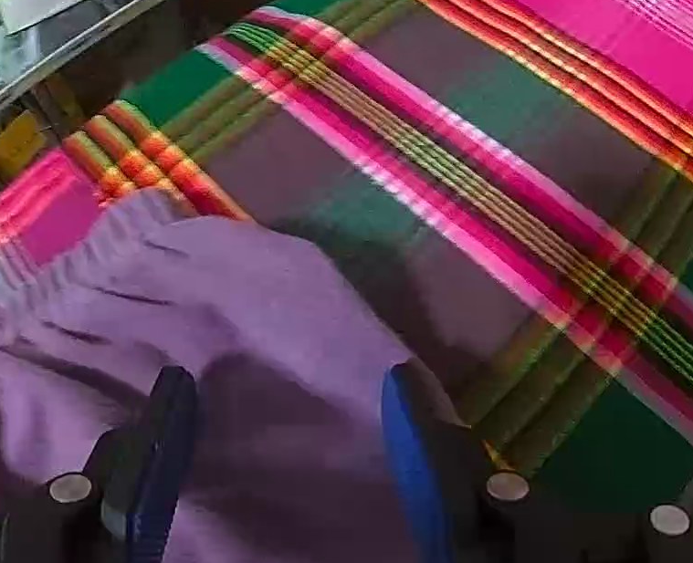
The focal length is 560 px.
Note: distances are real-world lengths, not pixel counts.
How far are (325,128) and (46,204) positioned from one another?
0.328ft

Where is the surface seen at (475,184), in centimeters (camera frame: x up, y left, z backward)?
(2.8, -3.8, -16.0)

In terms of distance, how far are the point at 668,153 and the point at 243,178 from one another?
0.458ft

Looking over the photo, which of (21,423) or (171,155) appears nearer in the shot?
(21,423)

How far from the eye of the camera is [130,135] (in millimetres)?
182

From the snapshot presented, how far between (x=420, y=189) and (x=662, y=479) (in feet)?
0.346

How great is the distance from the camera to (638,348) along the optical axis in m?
0.134

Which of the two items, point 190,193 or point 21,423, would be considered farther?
point 190,193

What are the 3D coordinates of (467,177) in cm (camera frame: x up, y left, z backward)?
(3.0, -3.6, -16.1)

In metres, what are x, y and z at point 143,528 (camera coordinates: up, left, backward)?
(-0.038, 0.030, -0.075)

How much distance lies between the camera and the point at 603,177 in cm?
15.7

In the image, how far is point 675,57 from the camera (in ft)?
0.591

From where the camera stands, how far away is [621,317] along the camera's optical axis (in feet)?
0.452

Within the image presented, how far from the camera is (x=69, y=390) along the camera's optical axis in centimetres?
13.0

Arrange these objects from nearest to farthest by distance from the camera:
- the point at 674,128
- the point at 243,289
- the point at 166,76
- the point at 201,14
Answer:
the point at 243,289 → the point at 674,128 → the point at 166,76 → the point at 201,14

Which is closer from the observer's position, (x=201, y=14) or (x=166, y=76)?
(x=166, y=76)

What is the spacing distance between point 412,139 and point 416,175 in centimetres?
1.4

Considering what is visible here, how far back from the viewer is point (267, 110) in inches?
7.09

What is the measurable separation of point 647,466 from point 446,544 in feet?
0.249

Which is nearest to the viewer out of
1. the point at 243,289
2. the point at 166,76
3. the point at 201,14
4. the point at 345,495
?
the point at 345,495

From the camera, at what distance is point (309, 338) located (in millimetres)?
135

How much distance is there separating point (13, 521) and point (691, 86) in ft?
0.766

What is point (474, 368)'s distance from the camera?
13.6cm
